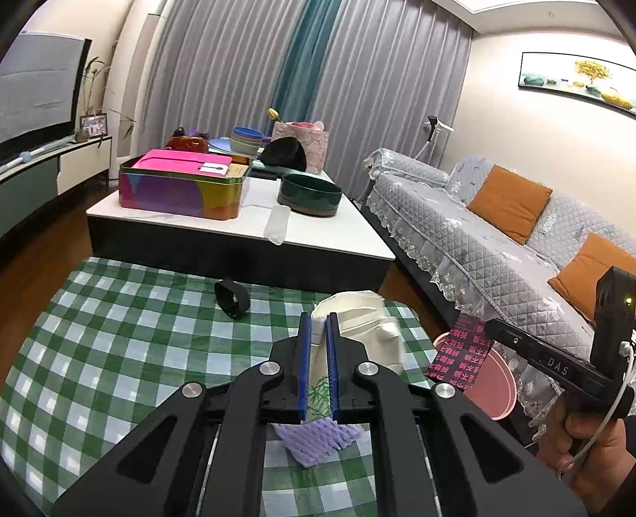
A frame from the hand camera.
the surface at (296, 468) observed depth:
19.5 centimetres
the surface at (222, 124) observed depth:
182.0 centimetres
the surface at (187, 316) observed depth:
33.4 centimetres
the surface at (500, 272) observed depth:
69.5 centimetres
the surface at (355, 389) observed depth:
7.3 centimetres
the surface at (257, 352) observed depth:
32.2 centimetres
